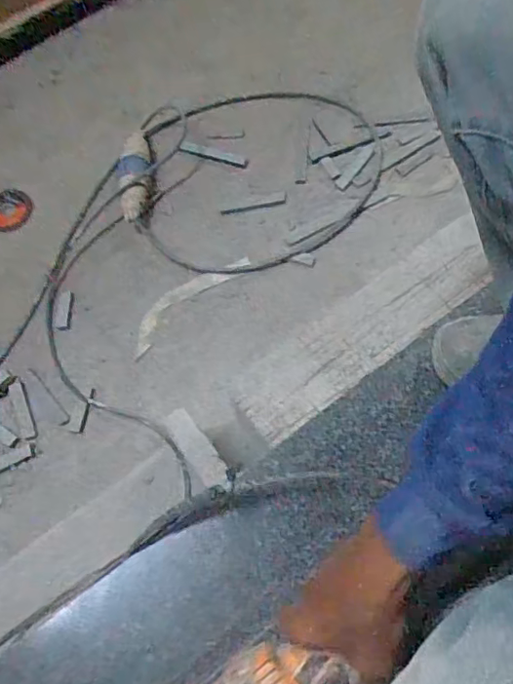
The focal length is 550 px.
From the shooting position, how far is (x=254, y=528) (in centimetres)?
57.4

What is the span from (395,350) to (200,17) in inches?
35.91

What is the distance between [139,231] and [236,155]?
21.0 cm

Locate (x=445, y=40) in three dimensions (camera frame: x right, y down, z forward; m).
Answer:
(0.114, -0.182, 0.330)

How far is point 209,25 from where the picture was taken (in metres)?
1.23

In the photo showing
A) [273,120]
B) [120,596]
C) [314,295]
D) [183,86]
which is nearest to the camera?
[120,596]

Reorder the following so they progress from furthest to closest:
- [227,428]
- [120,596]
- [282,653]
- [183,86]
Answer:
[183,86] → [227,428] → [120,596] → [282,653]

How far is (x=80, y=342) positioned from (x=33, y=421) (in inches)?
5.15

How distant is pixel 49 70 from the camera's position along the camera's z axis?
0.99 metres

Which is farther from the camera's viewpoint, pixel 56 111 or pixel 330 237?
pixel 56 111

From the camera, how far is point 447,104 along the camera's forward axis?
344 mm

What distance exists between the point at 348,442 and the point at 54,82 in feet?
2.79

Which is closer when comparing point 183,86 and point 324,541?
point 324,541

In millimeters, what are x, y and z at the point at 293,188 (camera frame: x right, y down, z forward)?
(60, -252, 899)

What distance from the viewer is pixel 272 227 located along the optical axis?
0.87m

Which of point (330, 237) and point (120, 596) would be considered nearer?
point (120, 596)

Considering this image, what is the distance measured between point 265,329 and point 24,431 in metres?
0.37

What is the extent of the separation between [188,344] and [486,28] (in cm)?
58.1

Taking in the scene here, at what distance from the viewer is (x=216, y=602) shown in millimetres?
547

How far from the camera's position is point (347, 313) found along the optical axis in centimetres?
67.9

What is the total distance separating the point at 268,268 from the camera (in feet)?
2.79

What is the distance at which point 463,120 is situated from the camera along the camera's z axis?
34.4cm

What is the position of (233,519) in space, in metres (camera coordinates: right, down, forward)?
(-0.024, 0.187, 0.576)
